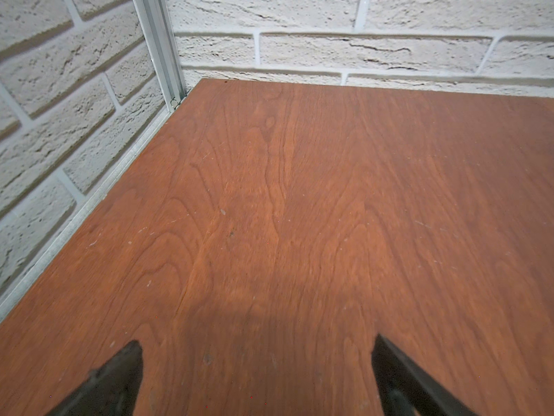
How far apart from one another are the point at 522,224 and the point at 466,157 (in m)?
0.09

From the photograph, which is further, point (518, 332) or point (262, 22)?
point (262, 22)

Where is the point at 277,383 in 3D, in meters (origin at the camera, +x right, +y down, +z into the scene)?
(0.000, 0.098, 0.138)

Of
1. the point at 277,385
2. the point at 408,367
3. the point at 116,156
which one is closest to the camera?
the point at 408,367

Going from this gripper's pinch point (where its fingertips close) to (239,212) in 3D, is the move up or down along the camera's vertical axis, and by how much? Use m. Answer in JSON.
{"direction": "up", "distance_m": 0.048}

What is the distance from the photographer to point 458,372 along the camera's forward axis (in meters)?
0.14

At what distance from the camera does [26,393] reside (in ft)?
0.43

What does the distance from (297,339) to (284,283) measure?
0.121 ft

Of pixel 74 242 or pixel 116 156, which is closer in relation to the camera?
pixel 74 242

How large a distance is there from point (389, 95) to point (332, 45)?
0.357ft

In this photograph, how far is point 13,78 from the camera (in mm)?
185

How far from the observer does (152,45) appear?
1.117 feet

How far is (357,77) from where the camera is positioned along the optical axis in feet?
1.26

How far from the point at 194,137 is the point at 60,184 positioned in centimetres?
15.5

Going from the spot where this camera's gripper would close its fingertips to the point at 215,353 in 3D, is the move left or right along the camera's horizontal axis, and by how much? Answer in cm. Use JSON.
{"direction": "left", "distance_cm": 3.3}

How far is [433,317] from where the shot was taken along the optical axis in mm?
165

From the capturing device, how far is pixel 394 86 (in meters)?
0.38

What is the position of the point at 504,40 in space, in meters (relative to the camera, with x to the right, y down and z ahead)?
(0.297, -0.207, 0.334)

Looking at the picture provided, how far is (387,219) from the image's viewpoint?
0.22m

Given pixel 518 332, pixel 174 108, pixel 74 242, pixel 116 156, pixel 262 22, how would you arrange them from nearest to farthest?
1. pixel 518 332
2. pixel 74 242
3. pixel 116 156
4. pixel 262 22
5. pixel 174 108

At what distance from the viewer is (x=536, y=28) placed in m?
0.32

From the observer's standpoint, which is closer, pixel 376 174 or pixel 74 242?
pixel 74 242

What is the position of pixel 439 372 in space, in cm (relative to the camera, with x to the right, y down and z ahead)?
(9.6, 9.2, 14.4)

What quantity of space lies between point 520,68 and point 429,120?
6.20 inches

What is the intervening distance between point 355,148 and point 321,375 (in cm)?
22.2

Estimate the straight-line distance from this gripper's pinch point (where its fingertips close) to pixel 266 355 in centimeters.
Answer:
6.4

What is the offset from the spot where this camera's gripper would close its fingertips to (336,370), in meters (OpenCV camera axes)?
(0.043, 0.040, 0.049)
